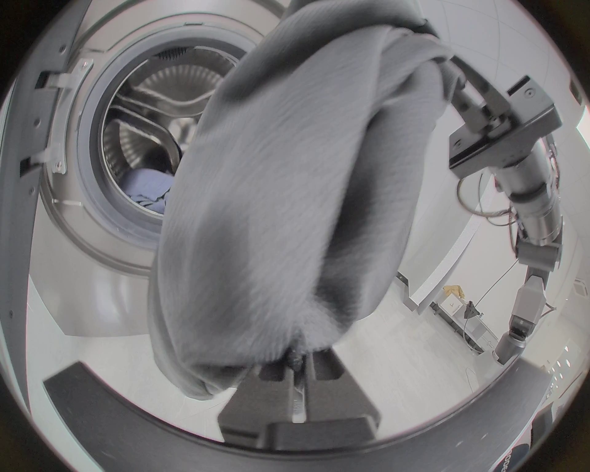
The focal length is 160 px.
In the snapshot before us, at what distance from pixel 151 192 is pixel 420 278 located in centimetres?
231.6

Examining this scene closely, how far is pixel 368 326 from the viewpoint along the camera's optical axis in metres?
0.85

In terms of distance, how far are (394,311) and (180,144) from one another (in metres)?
1.74

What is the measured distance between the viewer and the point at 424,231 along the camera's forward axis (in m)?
1.91

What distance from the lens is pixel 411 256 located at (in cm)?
202.5

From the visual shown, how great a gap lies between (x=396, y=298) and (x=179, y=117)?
209.7 centimetres

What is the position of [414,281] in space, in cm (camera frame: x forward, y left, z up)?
(168.8, -151.7, -58.3)

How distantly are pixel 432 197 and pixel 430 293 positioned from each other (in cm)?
136.6

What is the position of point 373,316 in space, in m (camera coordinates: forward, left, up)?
(0.967, -0.543, -0.570)

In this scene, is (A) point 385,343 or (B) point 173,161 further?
(A) point 385,343

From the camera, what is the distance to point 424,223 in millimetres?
1903

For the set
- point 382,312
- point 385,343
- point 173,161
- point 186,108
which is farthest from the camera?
point 382,312

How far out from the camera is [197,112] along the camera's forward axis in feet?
1.04

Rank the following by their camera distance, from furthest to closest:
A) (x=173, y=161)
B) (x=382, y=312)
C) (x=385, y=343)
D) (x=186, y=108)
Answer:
(x=382, y=312)
(x=385, y=343)
(x=173, y=161)
(x=186, y=108)

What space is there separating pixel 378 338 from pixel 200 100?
132.3 cm

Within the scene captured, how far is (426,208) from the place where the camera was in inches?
73.70

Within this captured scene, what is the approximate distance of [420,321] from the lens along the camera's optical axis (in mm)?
1266

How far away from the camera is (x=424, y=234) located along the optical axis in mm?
1911

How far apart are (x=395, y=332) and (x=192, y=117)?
153.0 cm

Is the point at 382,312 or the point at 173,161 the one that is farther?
the point at 382,312

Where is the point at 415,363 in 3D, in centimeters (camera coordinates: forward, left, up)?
(68.5, -76.5, -81.7)

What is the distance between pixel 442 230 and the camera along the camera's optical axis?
1758 millimetres
